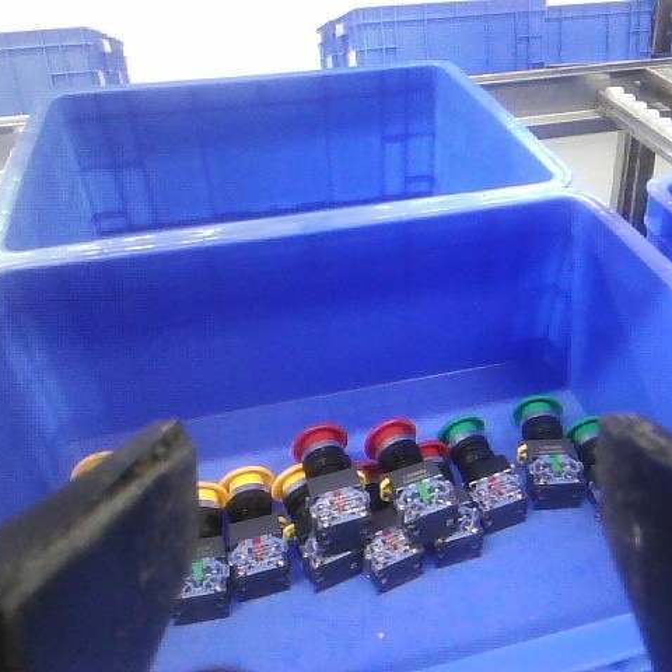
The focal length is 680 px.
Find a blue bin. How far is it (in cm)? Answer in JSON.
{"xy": [118, 167], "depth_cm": 73.2}
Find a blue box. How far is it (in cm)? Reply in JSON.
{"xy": [3, 73], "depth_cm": 129.9}
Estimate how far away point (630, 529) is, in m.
0.094
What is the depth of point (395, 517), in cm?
42.7
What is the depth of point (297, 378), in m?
0.540
